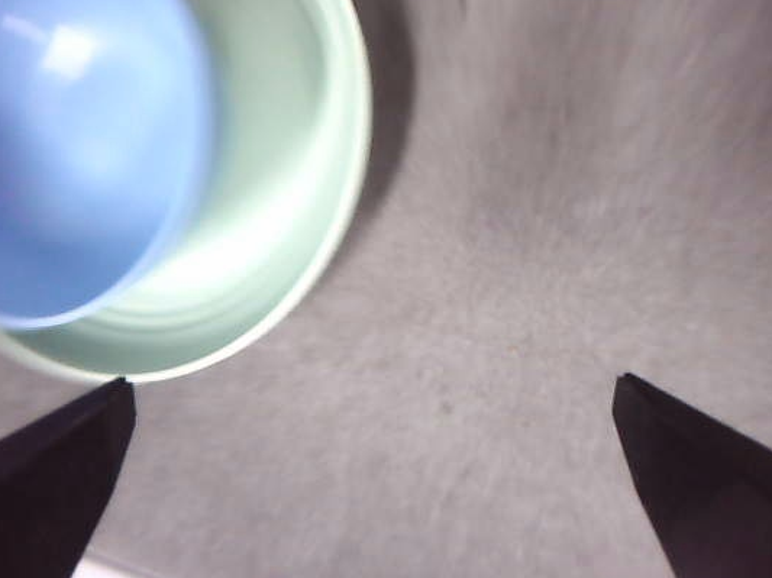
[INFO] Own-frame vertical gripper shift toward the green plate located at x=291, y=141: Up.
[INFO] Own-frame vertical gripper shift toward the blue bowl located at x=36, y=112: Up.
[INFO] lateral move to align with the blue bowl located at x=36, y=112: Left by 14.1 centimeters.
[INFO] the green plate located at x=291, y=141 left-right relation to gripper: Left.
